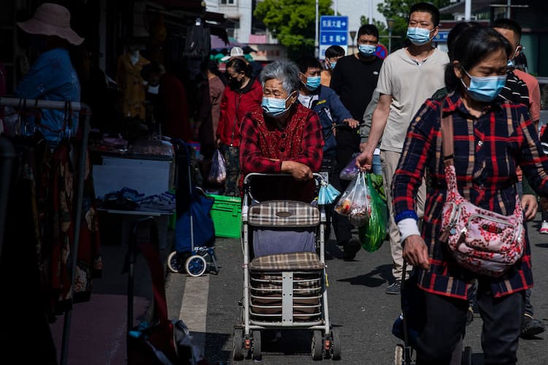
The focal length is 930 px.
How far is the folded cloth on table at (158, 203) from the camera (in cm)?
920.3
